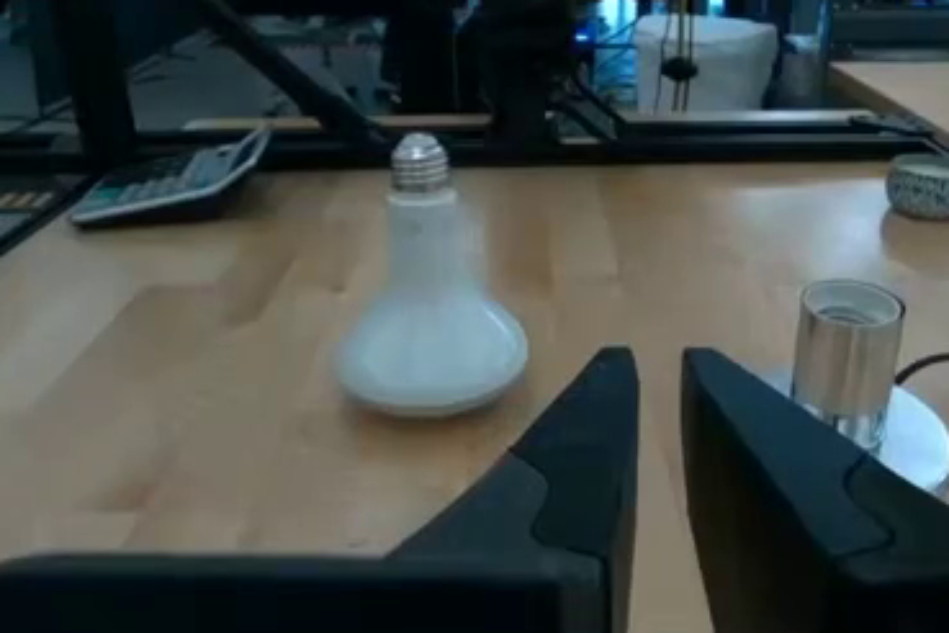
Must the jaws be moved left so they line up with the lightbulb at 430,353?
Yes
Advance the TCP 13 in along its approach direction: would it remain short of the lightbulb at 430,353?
No
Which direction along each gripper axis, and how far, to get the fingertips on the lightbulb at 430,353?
Left 2.9 in, then down 4.9 in, then forward 9.2 in
